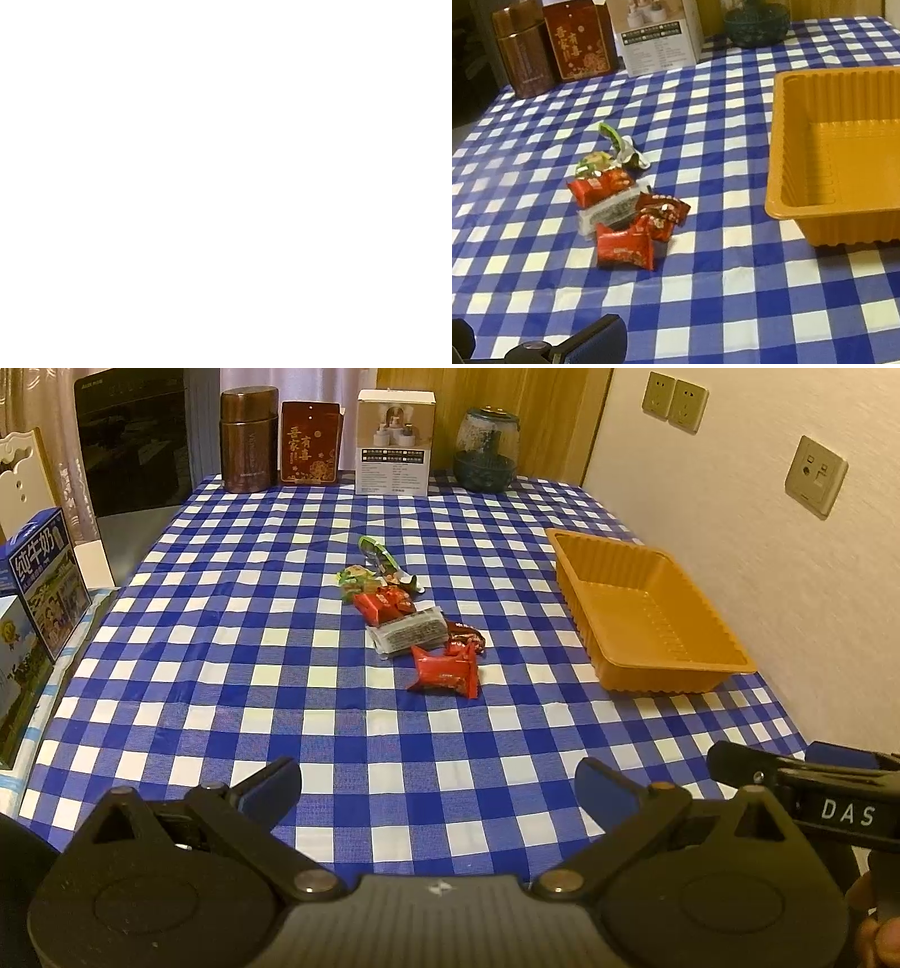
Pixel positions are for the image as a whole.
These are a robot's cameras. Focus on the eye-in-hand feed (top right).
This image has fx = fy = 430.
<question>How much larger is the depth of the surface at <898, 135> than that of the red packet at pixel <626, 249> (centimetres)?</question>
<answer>Measured from the camera, the surface at <898, 135> sits behind the red packet at pixel <626, 249> by 7 cm.</answer>
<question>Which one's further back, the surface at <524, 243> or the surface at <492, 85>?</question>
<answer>Between the surface at <524, 243> and the surface at <492, 85>, the one lying at greater depth is the surface at <492, 85>.</answer>
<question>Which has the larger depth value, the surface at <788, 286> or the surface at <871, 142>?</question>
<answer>Of the surface at <788, 286> and the surface at <871, 142>, the more remote from the camera is the surface at <871, 142>.</answer>
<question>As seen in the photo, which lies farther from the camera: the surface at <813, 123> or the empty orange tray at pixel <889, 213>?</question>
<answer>Of the surface at <813, 123> and the empty orange tray at pixel <889, 213>, the more distant from the viewpoint is the surface at <813, 123>.</answer>
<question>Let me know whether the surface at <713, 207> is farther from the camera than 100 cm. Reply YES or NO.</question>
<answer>NO</answer>
